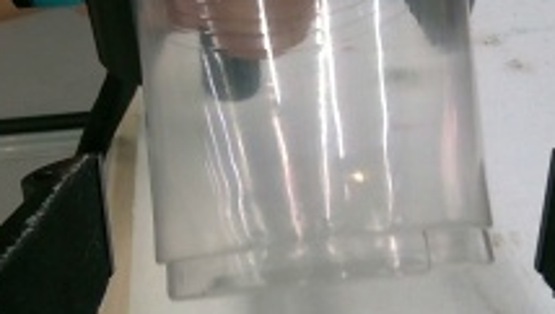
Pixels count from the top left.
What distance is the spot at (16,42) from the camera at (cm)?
187.4 cm

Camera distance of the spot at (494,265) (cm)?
23.6 cm

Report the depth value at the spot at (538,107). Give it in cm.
32.9 cm

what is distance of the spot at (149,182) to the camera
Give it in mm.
294 mm

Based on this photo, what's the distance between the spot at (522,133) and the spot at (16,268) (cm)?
29.4 cm

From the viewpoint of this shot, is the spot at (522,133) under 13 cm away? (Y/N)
N

